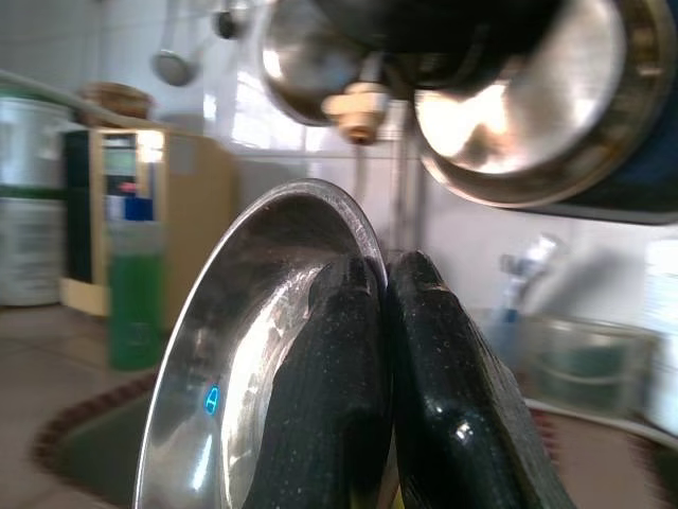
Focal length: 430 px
Looking at point (473,167) and point (594,58), what sits nearer the lens is point (594,58).
The distance from the camera to point (674,429) is 0.410 m.
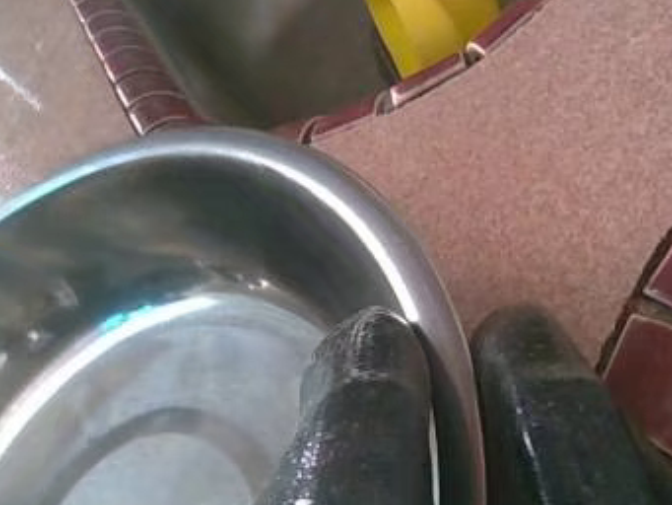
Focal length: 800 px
Looking at point (225,450) and point (328,66), what sits nearer the lens is point (225,450).
The distance from the camera to point (489,300) is 0.125 m.
